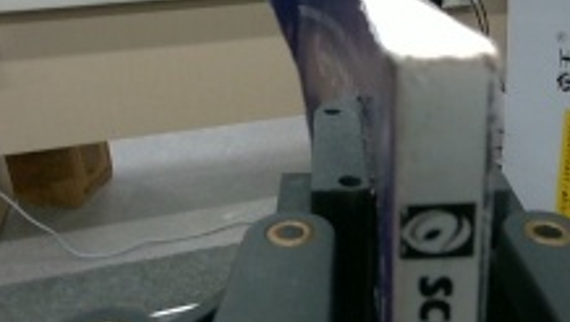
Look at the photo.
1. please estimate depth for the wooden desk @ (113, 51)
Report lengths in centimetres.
134.5 centimetres.
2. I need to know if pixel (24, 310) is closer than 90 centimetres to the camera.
No
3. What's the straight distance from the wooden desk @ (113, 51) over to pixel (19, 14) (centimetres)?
About 20.7 centimetres.
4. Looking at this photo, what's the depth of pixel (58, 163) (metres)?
I'd estimate 1.765 metres.
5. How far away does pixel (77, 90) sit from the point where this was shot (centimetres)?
Roughly 137.7 centimetres from the viewpoint.
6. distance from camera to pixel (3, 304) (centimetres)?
It's roughly 145.0 centimetres from the lens.
